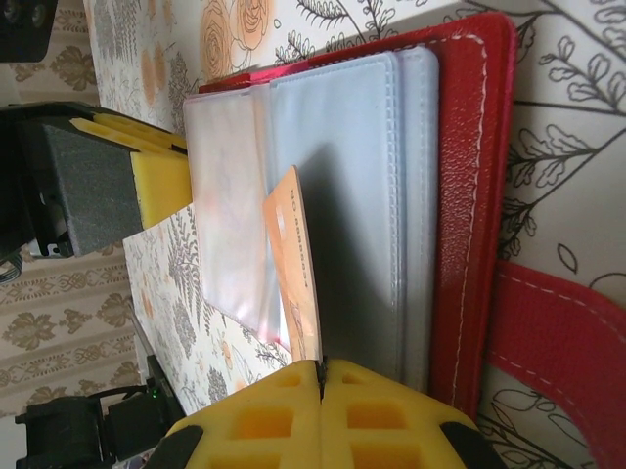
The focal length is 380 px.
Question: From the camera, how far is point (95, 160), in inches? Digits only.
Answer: 6

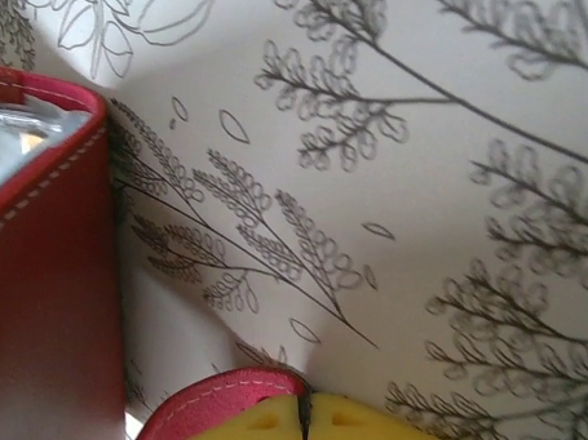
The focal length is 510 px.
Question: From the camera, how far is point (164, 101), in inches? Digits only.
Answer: 4

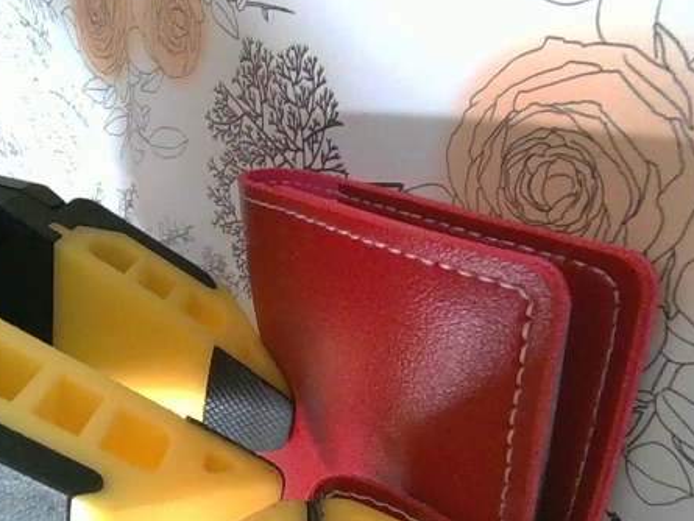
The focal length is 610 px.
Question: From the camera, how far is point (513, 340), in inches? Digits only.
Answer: 3

